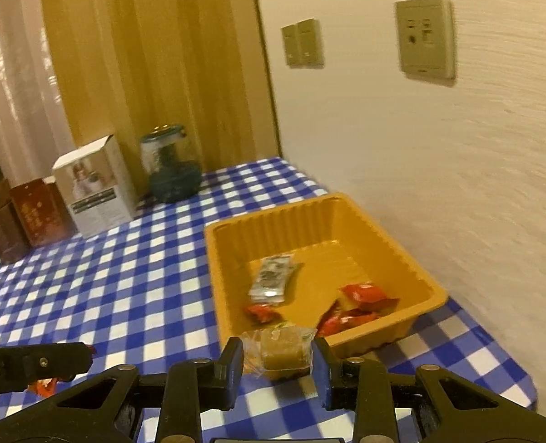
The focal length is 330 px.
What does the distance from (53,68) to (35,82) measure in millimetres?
962

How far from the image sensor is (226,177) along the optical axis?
0.84m

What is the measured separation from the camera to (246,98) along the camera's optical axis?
82.8 cm

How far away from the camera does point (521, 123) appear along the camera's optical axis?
0.22 m

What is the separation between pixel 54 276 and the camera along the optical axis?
0.58 metres

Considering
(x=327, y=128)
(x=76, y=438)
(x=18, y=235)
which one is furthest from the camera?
(x=18, y=235)

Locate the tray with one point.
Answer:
(423, 299)

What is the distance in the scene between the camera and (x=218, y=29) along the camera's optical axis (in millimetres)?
730

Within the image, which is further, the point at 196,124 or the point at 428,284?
the point at 196,124

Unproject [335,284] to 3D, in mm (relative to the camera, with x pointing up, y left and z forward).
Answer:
(-80, -81, 432)

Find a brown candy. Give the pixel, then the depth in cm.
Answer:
(280, 352), 13.2 cm

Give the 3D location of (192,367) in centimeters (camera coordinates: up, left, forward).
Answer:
(-4.0, 2.2, 8.5)

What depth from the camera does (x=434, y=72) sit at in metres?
0.30

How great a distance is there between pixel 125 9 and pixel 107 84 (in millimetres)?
191

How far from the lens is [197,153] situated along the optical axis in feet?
2.78

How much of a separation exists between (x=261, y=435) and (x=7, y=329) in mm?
501

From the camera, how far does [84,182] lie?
648 millimetres

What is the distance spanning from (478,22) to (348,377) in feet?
1.01

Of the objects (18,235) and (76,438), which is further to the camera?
(18,235)
